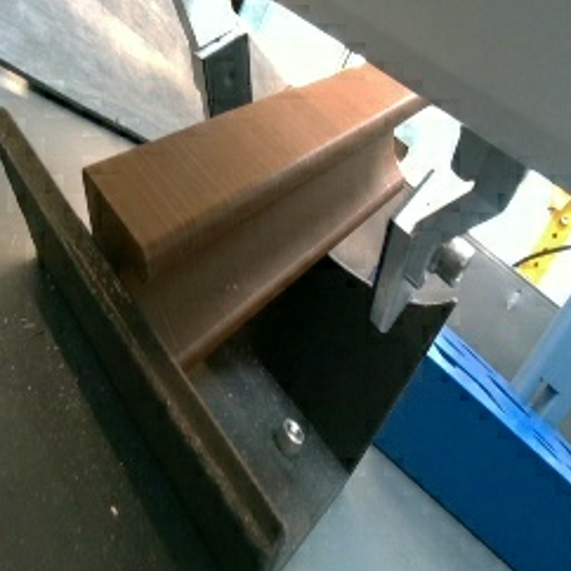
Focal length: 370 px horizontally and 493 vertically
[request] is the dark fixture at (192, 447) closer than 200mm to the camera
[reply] yes
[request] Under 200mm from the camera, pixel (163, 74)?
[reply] no
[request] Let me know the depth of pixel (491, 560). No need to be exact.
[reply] 199mm
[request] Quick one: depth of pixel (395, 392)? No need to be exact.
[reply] 147mm
